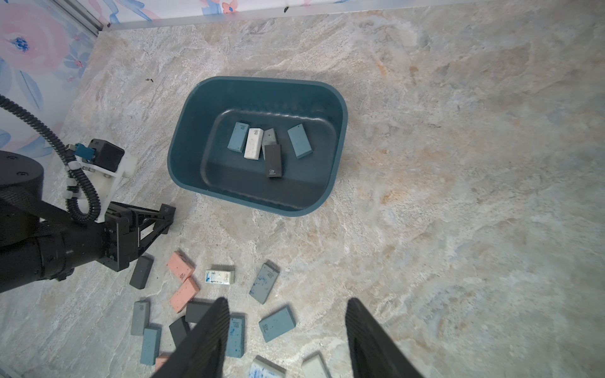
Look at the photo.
Find: distance between gripper tips and the light-blue eraser at 297,133.
259 mm.

How far do I need to slide sideways to line up with the blue-stained eraser at 276,324?
18 mm to the left.

Need the vertical delta between the gripper's pointing axis and the white eraser at 255,134 in gripper coordinates.
11 mm up.

How far am I from the dark eraser at 146,271, measured at the fingertips?
352 mm.

